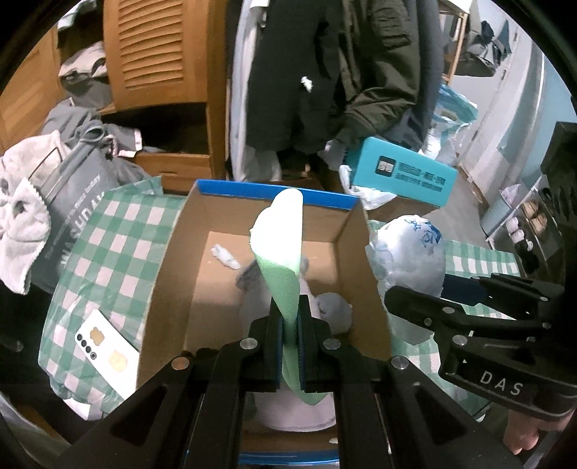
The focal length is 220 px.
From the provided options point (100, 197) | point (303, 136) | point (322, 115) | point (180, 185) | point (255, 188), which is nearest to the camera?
point (255, 188)

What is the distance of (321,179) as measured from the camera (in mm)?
786

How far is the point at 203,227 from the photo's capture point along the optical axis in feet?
1.05

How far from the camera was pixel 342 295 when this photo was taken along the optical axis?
0.31m

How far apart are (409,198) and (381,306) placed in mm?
483

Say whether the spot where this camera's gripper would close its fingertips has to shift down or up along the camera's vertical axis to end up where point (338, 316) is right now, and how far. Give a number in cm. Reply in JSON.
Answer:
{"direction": "down", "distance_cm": 5.3}

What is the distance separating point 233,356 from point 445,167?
69.6cm

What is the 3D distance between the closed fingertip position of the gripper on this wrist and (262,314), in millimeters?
103

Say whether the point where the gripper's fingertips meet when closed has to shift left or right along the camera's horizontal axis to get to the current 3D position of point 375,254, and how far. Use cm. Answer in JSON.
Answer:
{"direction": "right", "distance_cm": 5.5}

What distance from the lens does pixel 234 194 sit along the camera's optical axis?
11.28 inches

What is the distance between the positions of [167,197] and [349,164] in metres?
0.46

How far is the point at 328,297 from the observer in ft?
0.85

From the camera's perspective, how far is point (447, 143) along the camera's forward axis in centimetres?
49.2

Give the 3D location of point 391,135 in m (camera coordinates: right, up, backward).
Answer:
(0.281, 0.292, -0.499)

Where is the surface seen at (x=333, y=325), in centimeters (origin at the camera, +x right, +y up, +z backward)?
(5.4, -9.8, -24.6)

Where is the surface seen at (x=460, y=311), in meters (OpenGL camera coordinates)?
(0.088, -0.035, -0.083)

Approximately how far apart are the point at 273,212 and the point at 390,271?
0.08 metres

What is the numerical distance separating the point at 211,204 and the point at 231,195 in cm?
3.9

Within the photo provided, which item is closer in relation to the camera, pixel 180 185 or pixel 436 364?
pixel 436 364

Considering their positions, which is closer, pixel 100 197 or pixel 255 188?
pixel 255 188

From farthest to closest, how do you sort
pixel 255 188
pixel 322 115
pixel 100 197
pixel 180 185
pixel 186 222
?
pixel 180 185, pixel 322 115, pixel 100 197, pixel 255 188, pixel 186 222

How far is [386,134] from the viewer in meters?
0.50

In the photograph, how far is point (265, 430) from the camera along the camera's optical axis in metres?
0.20

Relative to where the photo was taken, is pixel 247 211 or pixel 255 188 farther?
pixel 247 211

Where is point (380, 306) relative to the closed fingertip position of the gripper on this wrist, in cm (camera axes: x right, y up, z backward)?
(9.4, -3.0, -7.3)

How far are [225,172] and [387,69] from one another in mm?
672

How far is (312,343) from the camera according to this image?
8.1 cm
